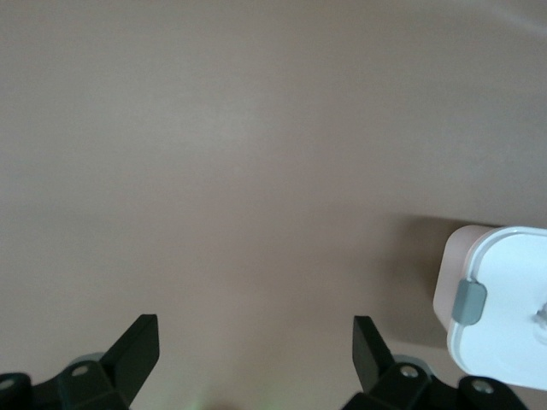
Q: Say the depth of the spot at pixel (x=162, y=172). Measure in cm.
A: 63.8
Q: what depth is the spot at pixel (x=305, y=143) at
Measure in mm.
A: 610
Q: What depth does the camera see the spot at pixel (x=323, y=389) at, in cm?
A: 67.9
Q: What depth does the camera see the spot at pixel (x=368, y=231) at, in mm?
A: 624
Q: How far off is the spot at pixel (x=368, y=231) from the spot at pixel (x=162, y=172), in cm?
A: 40.9
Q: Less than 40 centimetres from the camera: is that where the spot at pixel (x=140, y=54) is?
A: no
